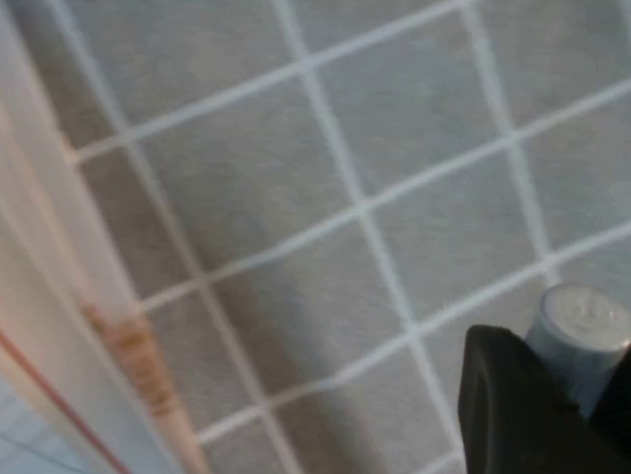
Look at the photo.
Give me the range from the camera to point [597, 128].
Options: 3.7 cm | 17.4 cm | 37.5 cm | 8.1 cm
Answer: 17.4 cm
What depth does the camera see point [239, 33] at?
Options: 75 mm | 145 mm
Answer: 145 mm
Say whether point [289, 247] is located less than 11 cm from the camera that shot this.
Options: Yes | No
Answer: No
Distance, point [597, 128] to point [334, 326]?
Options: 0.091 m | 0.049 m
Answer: 0.091 m
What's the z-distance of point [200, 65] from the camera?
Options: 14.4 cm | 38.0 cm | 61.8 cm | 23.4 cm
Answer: 14.4 cm
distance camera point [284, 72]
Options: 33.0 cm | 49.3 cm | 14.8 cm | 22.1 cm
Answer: 14.8 cm
